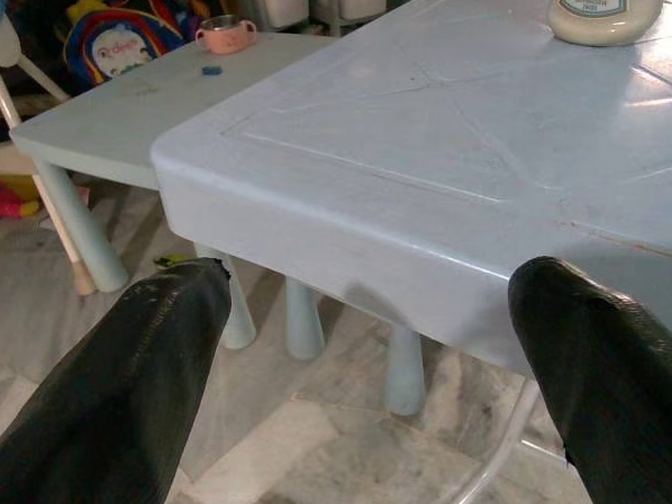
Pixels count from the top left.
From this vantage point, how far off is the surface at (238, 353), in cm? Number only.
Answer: 101.3
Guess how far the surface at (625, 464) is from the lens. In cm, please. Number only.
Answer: 6.4
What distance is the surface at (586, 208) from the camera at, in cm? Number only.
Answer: 16.1
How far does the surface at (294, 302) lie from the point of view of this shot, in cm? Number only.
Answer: 90.5
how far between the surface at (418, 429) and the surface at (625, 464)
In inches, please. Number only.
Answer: 33.4
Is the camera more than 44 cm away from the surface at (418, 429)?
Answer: Yes
